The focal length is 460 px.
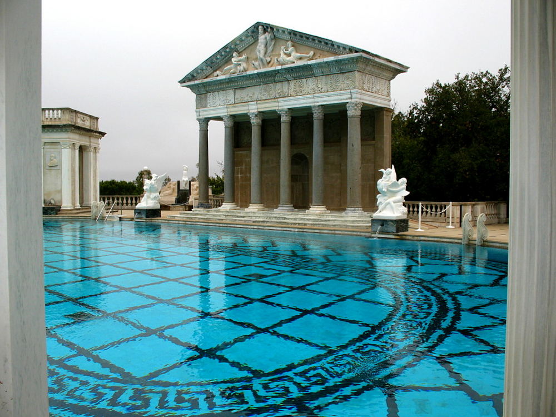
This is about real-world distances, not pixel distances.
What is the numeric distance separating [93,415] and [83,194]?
99.3ft

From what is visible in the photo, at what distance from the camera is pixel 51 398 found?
4016 mm

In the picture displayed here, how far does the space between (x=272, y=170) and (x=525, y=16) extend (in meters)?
24.2

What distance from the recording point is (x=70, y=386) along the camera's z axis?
4.27 metres

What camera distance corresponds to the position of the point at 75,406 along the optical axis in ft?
12.7

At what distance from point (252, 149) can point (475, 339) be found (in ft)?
61.7

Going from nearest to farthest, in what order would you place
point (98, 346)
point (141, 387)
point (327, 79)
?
point (141, 387), point (98, 346), point (327, 79)

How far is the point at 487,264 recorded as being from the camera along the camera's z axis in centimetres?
1064

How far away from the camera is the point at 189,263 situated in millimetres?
11047

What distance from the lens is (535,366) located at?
2252mm

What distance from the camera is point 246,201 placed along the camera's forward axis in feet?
89.5

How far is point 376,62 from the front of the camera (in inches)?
781

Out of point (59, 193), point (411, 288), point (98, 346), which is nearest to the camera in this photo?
point (98, 346)

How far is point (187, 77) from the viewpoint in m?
25.1

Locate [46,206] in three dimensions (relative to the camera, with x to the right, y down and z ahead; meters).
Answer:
(-14.13, -0.12, 28.22)

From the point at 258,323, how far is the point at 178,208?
26.8 meters

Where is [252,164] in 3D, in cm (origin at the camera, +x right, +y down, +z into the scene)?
(-127, -221, 2317)

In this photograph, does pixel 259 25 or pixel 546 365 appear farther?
pixel 259 25

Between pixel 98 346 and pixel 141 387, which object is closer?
pixel 141 387

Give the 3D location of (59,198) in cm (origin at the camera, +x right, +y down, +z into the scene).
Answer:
(-1370, -61, 2903)

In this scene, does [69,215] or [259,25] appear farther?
[69,215]

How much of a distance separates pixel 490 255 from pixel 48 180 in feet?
85.9

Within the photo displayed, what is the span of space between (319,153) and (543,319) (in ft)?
61.4
